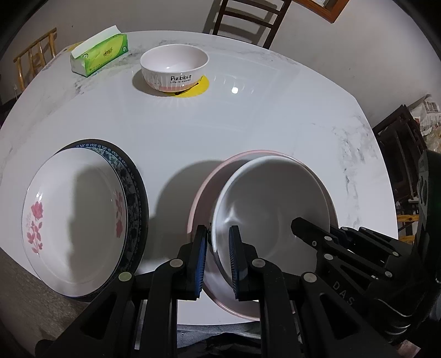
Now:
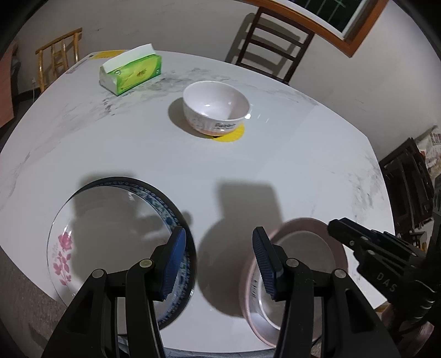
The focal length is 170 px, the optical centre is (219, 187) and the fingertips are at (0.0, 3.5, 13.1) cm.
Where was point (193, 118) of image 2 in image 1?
[150, 77]
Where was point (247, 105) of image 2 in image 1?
[205, 57]
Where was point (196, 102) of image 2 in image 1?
[155, 64]
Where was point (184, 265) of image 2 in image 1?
[137, 215]
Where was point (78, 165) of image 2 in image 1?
[51, 143]
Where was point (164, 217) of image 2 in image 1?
[118, 170]
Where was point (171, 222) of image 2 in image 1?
[125, 173]
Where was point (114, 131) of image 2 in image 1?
[82, 106]
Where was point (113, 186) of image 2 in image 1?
[74, 148]
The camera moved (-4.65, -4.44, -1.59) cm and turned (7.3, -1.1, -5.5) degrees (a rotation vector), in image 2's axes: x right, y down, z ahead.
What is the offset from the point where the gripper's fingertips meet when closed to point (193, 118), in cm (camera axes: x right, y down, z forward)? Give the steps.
Match in image 1: (150, 77)
Lens distortion: too large to triangulate
Depth by eye ≈ 23.9 cm
Right of the camera ≈ -3.9 cm
Down from the camera ≈ -10.3 cm
Offset = (right, down, depth) - fingertips = (-3.9, -10.3, 23.9) - (0.0, 3.5, 13.1) = (-3.9, -13.8, 10.8) cm
Between the fingers? no
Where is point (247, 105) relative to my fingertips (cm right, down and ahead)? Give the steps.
Match in image 1: (205, 57)
Lens distortion: too large to triangulate
Depth by eye ≈ 26.5 cm
Right of the camera ≈ 4.8 cm
Down from the camera ≈ -14.1 cm
Offset = (right, down, depth) - fingertips = (4.8, -14.1, 26.5) - (0.0, 3.5, 13.1) = (4.8, -17.6, 13.4) cm
Between the fingers? no
